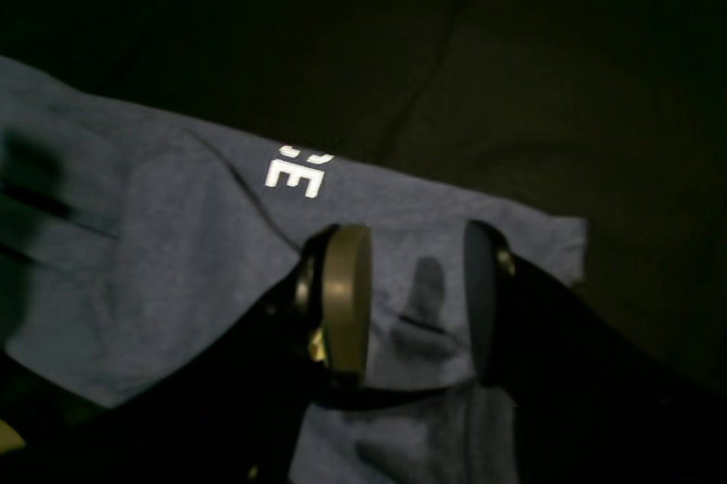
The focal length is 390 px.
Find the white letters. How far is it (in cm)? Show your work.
Position in the image: (296, 174)
Endpoints: (268, 171), (320, 185)
Apparent span = √((320 − 268)² + (185 − 171)²) = 54 px
True span ≈ 3.8 cm
Depth = focal length × true span ÷ apparent span = 390 × 3.8 ÷ 54 = 27.4 cm
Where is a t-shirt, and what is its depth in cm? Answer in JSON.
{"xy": [172, 246], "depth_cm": 25.7}
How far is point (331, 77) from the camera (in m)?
0.286
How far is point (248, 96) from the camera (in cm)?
28.1
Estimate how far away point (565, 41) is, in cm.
29.2
